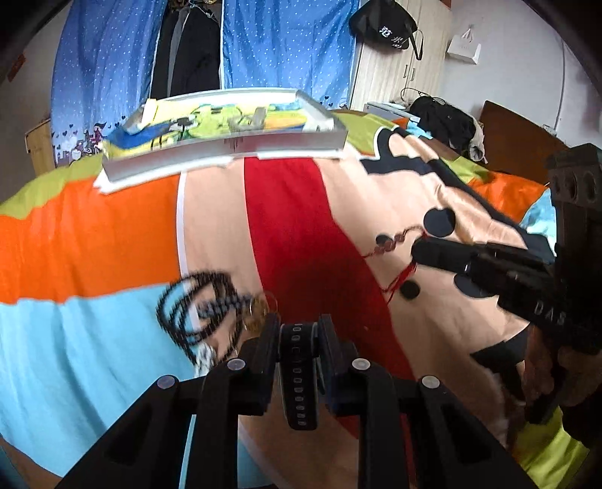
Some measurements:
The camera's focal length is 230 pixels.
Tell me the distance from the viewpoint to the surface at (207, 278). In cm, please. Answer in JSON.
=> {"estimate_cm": 22.5}
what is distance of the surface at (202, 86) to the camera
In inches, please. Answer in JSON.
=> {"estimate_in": 32.2}
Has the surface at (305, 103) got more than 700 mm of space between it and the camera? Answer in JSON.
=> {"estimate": false}
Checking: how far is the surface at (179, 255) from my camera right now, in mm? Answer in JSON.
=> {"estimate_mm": 227}
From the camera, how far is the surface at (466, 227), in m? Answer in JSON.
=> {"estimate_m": 0.348}
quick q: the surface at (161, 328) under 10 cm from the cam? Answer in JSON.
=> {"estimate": false}
